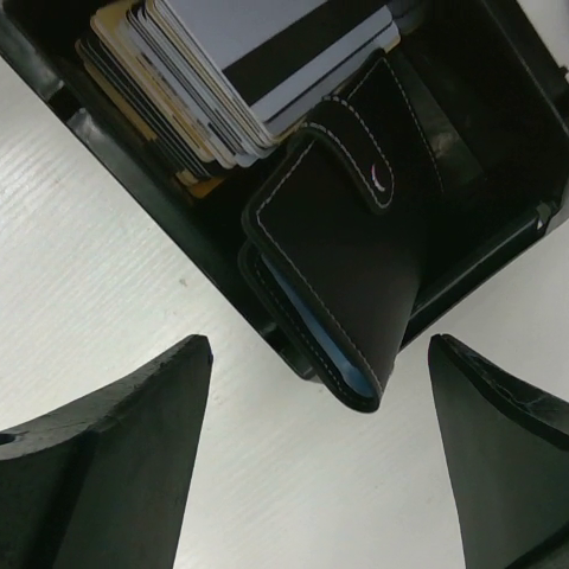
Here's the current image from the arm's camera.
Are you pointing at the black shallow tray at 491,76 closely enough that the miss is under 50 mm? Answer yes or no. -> No.
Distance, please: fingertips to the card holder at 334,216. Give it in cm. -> Something like 3.8 cm.
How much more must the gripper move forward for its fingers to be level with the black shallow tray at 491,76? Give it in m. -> Approx. 0.083 m.
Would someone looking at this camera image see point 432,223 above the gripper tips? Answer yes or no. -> Yes.
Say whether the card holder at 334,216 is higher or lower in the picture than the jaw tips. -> The card holder at 334,216 is higher in the picture.
